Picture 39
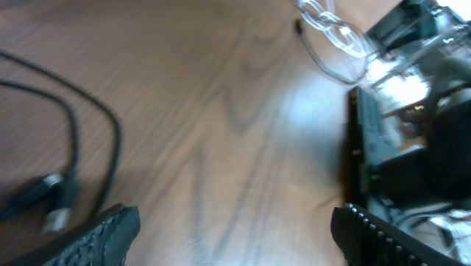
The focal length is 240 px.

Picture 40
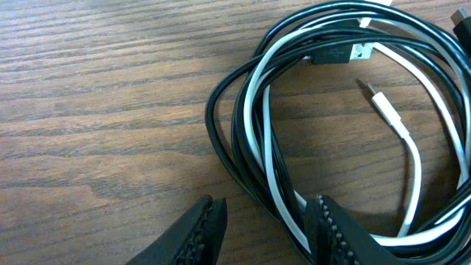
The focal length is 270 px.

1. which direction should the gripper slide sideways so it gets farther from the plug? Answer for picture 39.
Right.
